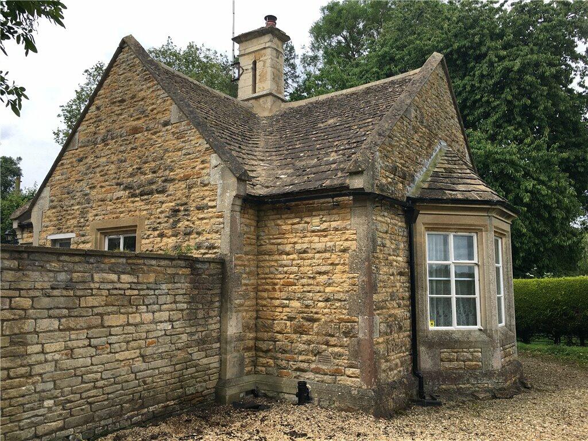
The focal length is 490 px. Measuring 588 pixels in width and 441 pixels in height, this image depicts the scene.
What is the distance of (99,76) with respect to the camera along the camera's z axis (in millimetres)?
28422

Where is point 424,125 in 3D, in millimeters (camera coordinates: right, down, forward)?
(2947, -2144, 11094)

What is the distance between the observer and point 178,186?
9.70 m

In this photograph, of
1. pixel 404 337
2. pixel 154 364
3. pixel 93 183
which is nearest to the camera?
pixel 154 364

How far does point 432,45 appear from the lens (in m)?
21.2

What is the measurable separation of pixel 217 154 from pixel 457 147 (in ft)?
23.3

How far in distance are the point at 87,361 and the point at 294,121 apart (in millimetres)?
8213

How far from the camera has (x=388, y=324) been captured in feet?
28.1

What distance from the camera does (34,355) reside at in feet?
19.2

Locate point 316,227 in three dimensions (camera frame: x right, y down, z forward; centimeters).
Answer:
(39, 13, 876)

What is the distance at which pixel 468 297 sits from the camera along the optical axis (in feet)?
31.6

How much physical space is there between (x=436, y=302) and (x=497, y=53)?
1391 cm

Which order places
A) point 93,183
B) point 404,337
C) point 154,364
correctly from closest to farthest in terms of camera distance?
point 154,364 → point 404,337 → point 93,183

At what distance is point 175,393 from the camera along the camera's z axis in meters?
7.71

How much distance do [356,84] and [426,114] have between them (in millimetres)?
12351

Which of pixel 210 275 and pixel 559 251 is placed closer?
pixel 210 275

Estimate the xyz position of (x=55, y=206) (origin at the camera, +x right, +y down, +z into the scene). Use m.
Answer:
(-5.77, -0.34, 11.90)

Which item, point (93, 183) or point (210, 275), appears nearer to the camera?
point (210, 275)

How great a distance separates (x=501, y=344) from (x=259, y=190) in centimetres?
568

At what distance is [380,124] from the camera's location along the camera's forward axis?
368 inches

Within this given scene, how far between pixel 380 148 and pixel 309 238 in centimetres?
209

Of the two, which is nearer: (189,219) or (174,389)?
(174,389)

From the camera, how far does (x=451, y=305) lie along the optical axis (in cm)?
959
